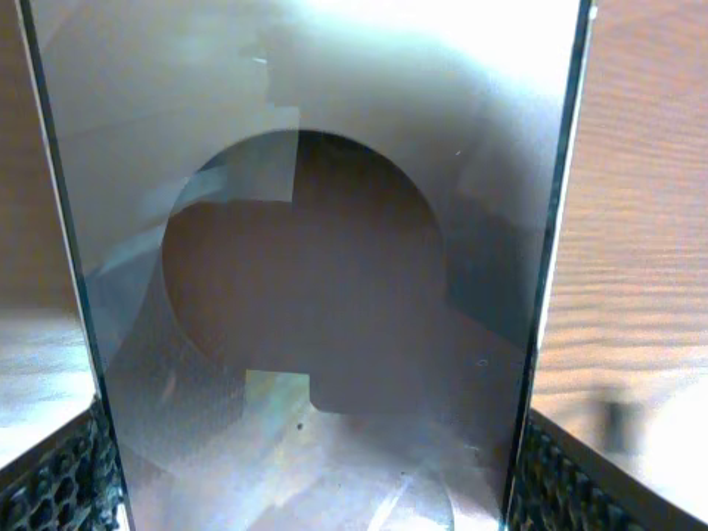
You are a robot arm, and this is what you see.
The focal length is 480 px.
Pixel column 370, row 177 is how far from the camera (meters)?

From where the picture was taken, pixel column 370, row 177 is about 0.073 m away.

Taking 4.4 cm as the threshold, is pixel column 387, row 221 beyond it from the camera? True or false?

true

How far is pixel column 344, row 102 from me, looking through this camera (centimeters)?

From the viewpoint of this photo, pixel column 344, row 102 is 6.9 cm away.

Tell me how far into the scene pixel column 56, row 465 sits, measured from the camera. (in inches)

Along the camera's viewing axis, pixel column 56, row 465 is 2.7 in out.

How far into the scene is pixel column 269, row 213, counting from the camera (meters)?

The distance between the lens and pixel column 269, row 213 is 0.075 m.

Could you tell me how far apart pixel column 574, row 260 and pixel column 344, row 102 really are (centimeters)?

As the crow flies, pixel column 574, row 260 to pixel column 344, row 102 is 16.4 cm.

